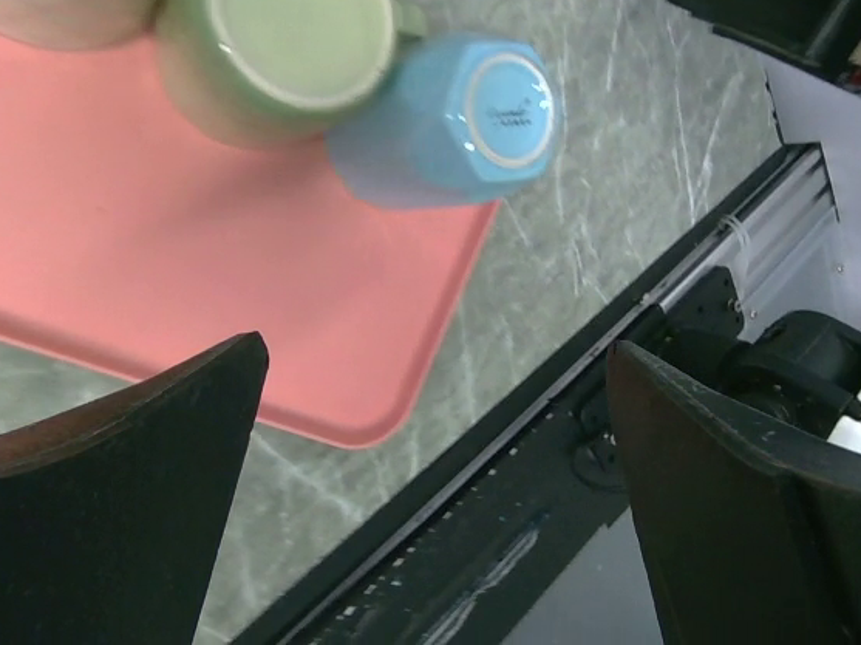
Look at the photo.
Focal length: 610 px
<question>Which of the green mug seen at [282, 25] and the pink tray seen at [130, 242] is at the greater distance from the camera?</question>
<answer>the pink tray</answer>
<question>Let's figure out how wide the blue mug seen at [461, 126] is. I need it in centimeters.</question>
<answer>about 6.9cm</answer>
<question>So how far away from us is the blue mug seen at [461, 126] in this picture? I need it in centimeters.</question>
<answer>about 24.1cm</answer>
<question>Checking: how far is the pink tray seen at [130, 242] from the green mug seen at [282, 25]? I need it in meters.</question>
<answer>about 0.129m</answer>
